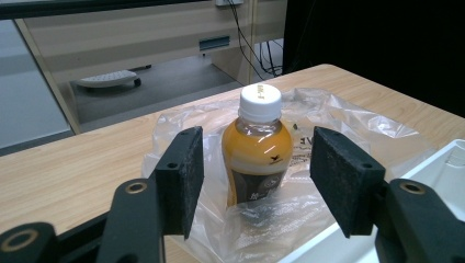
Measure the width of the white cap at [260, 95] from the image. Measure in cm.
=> 2.9 centimeters
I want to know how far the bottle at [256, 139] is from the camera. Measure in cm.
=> 17.5 centimeters
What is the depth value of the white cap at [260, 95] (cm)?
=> 16.8 centimeters
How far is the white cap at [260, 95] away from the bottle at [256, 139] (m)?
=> 0.032 meters
